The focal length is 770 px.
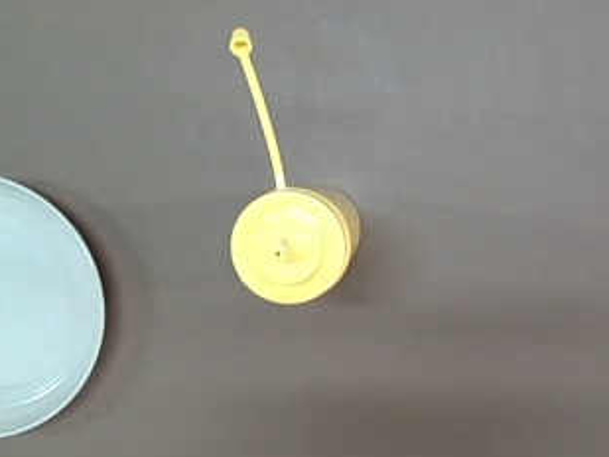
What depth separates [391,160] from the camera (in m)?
0.563

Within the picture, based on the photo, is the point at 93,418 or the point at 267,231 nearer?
the point at 267,231

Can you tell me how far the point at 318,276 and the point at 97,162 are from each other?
25.6 cm

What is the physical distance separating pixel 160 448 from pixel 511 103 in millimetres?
374

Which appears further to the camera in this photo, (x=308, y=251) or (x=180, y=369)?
(x=180, y=369)

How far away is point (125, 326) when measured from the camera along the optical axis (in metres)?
0.599

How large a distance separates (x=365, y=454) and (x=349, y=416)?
1.26 inches

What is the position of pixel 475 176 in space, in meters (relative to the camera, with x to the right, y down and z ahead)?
(0.127, -0.038, 0.554)

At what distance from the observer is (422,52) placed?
55.5 centimetres

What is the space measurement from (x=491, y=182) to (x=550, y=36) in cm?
11.3

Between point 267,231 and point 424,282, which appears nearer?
point 267,231

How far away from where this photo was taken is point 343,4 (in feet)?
1.841

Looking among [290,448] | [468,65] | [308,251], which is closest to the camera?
[308,251]

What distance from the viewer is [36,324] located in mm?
604

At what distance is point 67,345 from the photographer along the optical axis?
599 mm

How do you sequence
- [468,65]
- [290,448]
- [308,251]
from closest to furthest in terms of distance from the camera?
[308,251], [468,65], [290,448]

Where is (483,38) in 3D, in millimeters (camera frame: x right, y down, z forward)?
(130, -138, 548)

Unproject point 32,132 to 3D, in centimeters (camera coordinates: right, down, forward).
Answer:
(-19.8, -7.0, 60.0)

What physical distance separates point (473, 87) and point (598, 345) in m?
0.214

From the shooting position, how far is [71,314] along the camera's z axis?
1.959ft

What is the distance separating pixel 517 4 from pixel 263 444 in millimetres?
379

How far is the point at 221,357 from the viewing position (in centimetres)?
59.0

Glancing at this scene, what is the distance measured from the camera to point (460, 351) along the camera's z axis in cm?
56.3
